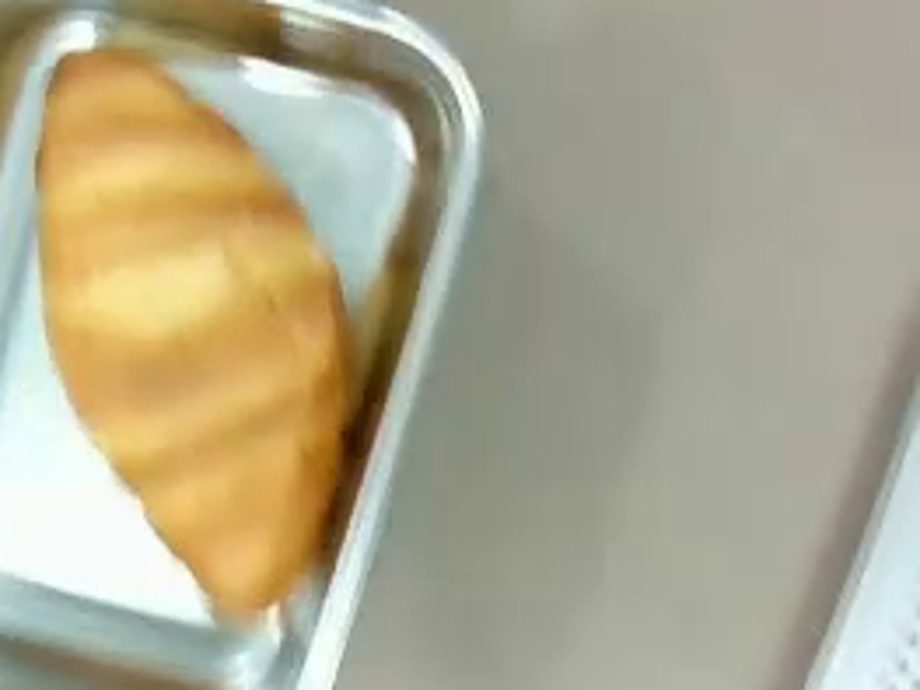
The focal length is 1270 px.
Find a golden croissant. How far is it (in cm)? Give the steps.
Location: (197, 323)
Edge pixels: (57, 73), (318, 545)
Apparent span = √((318 - 57)² + (545 - 73)²) = 539 px
Actual span ≈ 12.5 cm
Distance from the camera = focal length × actual span / apparent span = 1270 × 12.5 / 539 = 29.5 cm
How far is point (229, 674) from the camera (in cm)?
32.7
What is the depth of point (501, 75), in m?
0.30
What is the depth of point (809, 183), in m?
0.30
